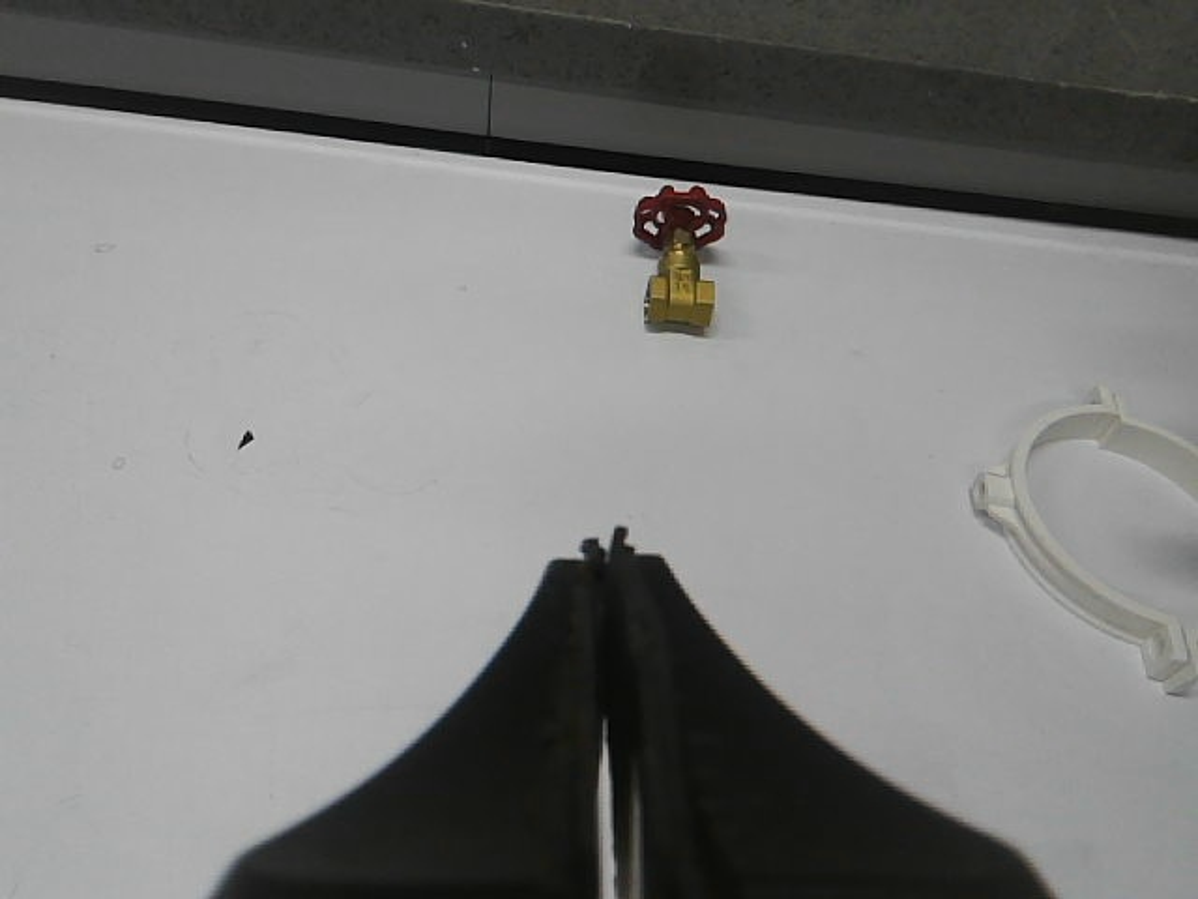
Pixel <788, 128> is 4.3 cm above the table.
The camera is 34.4 cm above the table.
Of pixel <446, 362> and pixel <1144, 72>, pixel <1144, 72> is higher.
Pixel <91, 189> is 0.0 cm above the table.
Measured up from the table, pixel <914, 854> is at 28.1 cm.
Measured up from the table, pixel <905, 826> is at 27.9 cm.
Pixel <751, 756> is 27.1 cm above the table.
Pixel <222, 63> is 3.6 cm above the table.
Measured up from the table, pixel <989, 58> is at 9.8 cm.
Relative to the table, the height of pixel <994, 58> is 9.8 cm.
